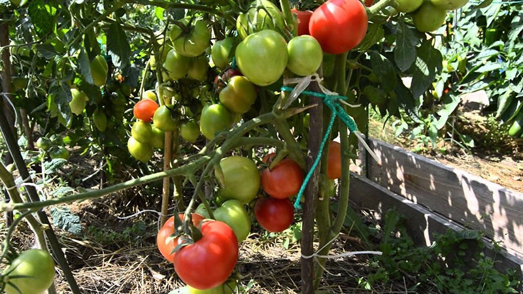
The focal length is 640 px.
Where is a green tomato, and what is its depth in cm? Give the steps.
Pixel: (262, 57)
Edge pixels: (253, 83), (271, 31)
Span in pixels = sqrt((271 - 253)^2 + (83 - 31)^2) = 55 px
Real span: about 6.7 cm
Distance from the camera = focal length * real span / span in pixels = 640 * 6.7 / 55 = 78.0 cm
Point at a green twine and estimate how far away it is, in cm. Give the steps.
Pixel: (335, 113)
Edge pixels: (299, 208), (333, 95)
Span in pixels = sqrt((333 - 299)^2 + (208 - 95)^2) = 118 px
Real span: about 16.8 cm
Distance from the camera = focal length * real span / span in pixels = 640 * 16.8 / 118 = 91.1 cm
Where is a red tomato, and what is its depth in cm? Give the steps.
Pixel: (208, 257)
Edge pixels: (186, 283), (231, 228)
Span in pixels = sqrt((231 - 186)^2 + (283 - 228)^2) = 71 px
Real span: about 8.4 cm
Distance from the camera = focal length * real span / span in pixels = 640 * 8.4 / 71 = 75.7 cm
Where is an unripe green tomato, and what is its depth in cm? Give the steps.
Pixel: (304, 55)
Edge pixels: (304, 34), (304, 75)
Span in pixels = 75 - 34 = 41 px
Real span: about 5.0 cm
Distance from the camera = focal length * real span / span in pixels = 640 * 5.0 / 41 = 78.0 cm
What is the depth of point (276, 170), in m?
0.90
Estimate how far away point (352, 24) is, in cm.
79.2
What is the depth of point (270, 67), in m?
0.77
